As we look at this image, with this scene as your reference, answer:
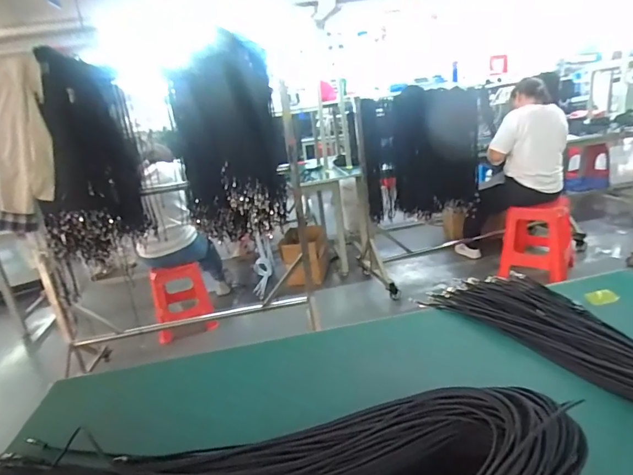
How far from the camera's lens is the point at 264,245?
2.04 metres

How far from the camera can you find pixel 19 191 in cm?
183.1

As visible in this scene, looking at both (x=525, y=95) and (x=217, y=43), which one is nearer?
(x=217, y=43)

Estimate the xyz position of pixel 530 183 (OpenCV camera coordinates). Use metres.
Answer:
(1.245, -0.313, 2.444)

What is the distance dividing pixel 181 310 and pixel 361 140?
62.12 inches

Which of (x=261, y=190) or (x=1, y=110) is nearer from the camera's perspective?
(x=261, y=190)

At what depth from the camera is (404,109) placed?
2.48m

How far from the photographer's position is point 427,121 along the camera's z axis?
8.282 feet

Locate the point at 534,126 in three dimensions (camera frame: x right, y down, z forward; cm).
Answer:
(121.1, -61.5, 233.5)

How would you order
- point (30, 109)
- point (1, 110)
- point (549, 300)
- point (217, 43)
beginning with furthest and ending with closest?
point (1, 110) > point (30, 109) > point (217, 43) > point (549, 300)

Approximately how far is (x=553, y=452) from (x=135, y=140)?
2.26 m

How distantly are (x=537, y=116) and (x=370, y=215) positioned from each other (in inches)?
42.38

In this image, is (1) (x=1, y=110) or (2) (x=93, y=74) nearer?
(2) (x=93, y=74)

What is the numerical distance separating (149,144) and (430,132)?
1.68m

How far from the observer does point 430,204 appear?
2685mm

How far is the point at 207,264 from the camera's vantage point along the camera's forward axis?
2.65 metres

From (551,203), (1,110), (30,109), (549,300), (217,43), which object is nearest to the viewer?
(549,300)

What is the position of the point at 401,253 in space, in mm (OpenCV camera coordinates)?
(569, 109, 2813)

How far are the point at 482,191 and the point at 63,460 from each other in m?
2.69

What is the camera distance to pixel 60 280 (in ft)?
6.88

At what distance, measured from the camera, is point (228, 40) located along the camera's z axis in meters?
1.65

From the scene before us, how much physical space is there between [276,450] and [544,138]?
2.44m

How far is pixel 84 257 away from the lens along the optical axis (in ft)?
6.53
